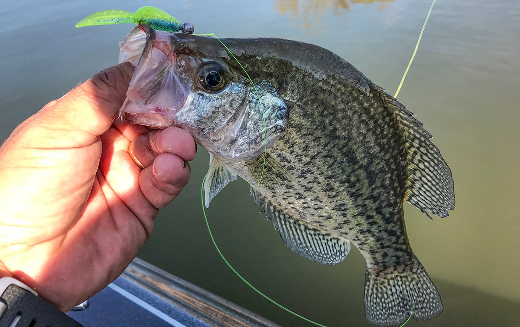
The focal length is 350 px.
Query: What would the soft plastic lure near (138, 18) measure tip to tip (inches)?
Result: 2.4 inches
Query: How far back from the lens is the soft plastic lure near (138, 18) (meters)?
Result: 0.188 meters
